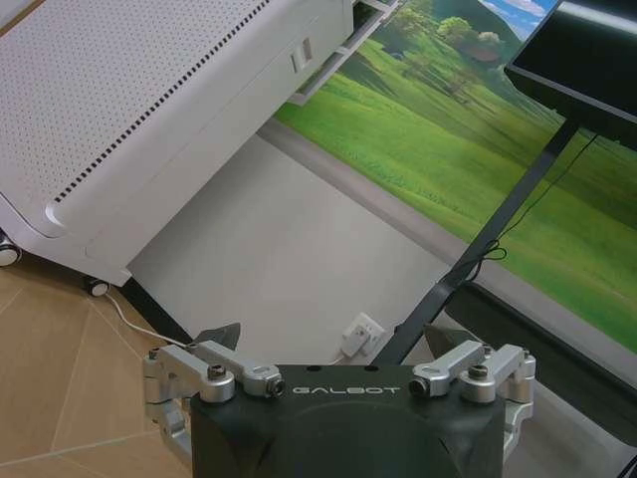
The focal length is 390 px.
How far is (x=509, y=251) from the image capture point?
42.68 inches

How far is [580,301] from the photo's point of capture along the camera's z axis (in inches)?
39.83

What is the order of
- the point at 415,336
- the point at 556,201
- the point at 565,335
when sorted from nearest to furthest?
1. the point at 415,336
2. the point at 565,335
3. the point at 556,201

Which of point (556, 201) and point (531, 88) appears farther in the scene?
point (556, 201)

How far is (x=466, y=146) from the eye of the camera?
121.2cm

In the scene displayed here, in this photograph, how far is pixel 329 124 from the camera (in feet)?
4.328

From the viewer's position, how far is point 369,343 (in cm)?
104.3

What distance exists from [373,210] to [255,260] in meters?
0.392

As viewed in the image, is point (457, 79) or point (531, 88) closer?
point (531, 88)

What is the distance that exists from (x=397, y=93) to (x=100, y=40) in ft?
2.920

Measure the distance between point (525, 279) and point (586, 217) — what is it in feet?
0.843

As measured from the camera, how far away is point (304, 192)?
1.247 metres

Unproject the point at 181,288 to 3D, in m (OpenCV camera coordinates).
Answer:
(-0.408, 0.140, 1.204)

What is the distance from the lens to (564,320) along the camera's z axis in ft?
3.289

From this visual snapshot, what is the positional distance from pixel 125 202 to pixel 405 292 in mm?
750

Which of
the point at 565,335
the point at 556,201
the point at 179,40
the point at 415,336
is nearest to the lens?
the point at 415,336

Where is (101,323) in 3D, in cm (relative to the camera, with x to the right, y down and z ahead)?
(-49.7, 18.8, 90.6)

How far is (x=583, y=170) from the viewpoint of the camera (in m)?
1.128

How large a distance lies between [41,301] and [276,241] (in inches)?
24.48

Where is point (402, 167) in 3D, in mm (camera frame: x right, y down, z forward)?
(278, -235, 1222)

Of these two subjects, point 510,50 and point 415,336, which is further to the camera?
point 510,50

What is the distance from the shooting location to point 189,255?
1.238 metres

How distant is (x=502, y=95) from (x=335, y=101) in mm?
543
